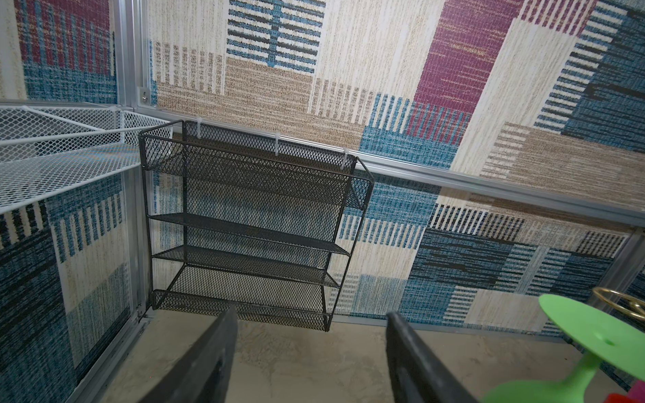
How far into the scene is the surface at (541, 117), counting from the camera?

498 millimeters.

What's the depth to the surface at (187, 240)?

485 millimeters.

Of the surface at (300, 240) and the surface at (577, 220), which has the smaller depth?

The surface at (300, 240).

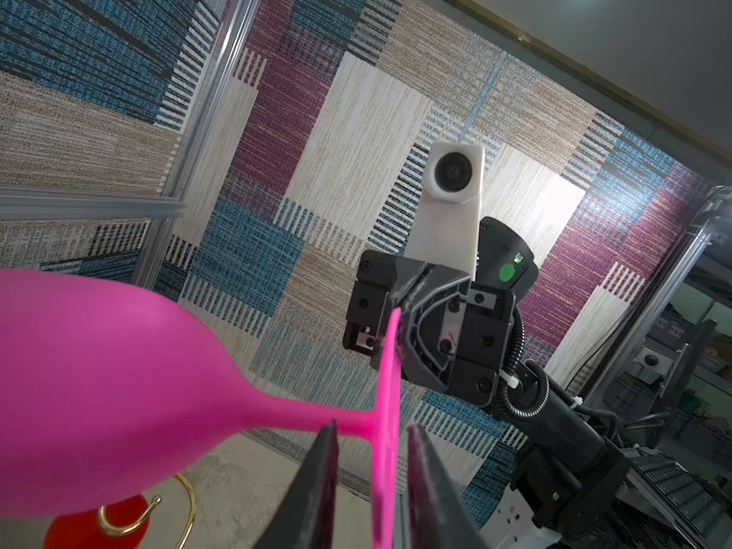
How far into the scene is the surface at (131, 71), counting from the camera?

476 millimeters.

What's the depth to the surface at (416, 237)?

213 millimeters.

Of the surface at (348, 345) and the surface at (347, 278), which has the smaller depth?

The surface at (348, 345).

